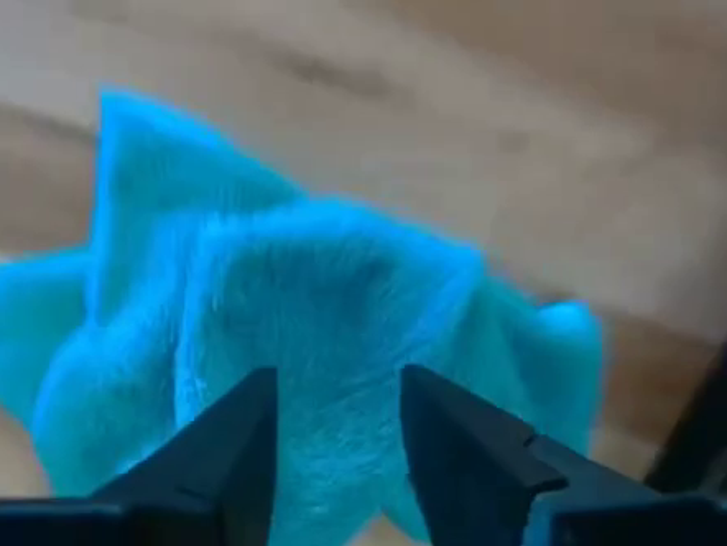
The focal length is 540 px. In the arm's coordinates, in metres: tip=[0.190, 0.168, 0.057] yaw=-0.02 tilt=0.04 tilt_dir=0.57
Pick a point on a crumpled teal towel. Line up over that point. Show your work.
Crumpled teal towel: at (303, 313)
Going straight down, the gripper lands at: (334, 343)
Offset right in the picture ~ -0.007 m
Offset up in the picture ~ 0.008 m
Picture right, in the arm's axes = (cos(yaw), sin(yaw)) = (cos(-0.02), sin(-0.02)) = (1.000, -0.020)
Picture up, in the arm's axes = (-sin(yaw), cos(yaw)) = (0.020, 1.000)
Move = offset right * picture right + offset up * picture up = -0.007 * (1.000, -0.020) + 0.008 * (0.020, 1.000) = (-0.007, 0.008) m
New position = tip + move = (0.190, 0.168) + (-0.007, 0.008) = (0.183, 0.176) m
Length of the move = sqrt((-0.007)**2 + 0.008**2) = 0.011 m
Already lined up (within 0.02 m)? 0.011 < 0.02, so yes
